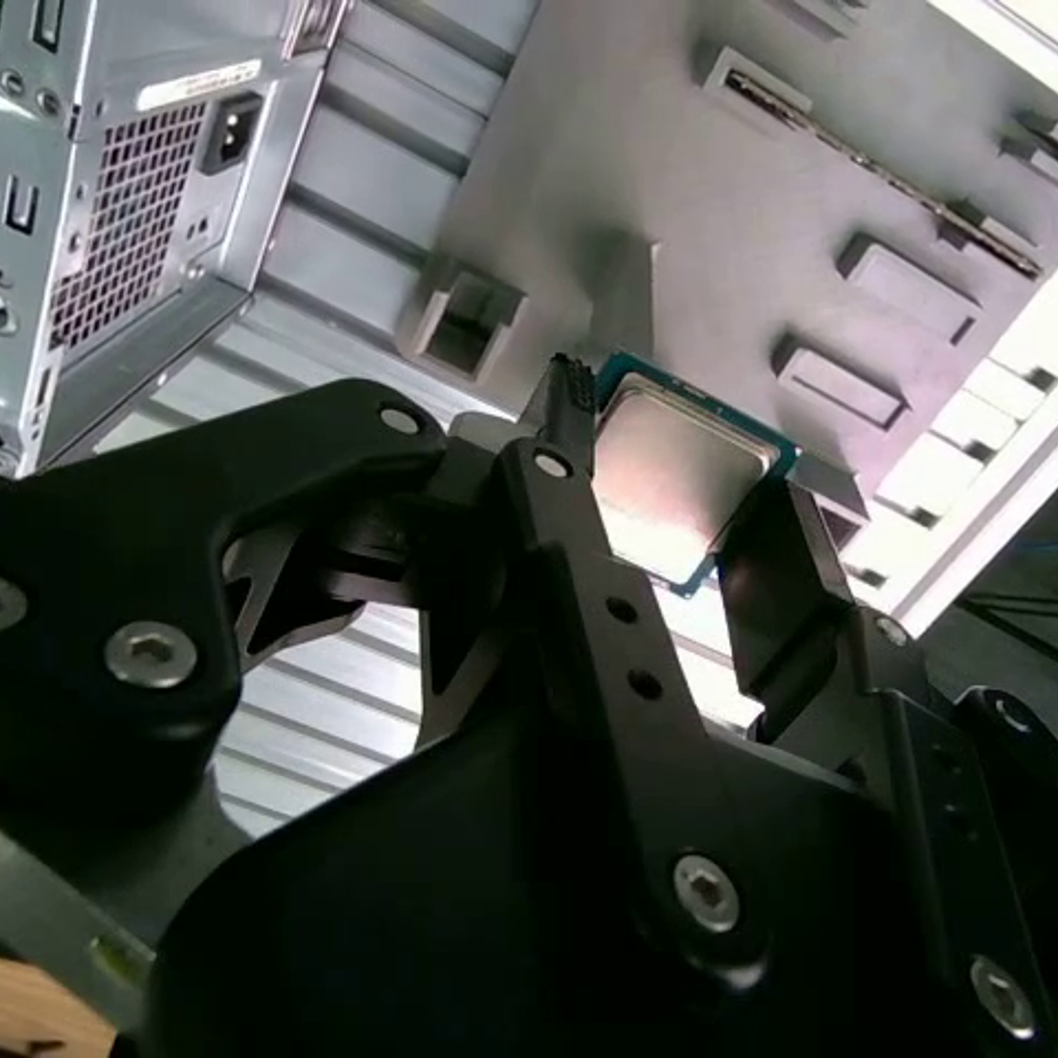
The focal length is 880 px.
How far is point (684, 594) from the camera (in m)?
0.165
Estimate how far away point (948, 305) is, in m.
0.341
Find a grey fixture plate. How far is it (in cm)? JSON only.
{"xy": [605, 144], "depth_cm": 32.1}
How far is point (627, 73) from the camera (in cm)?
30.8
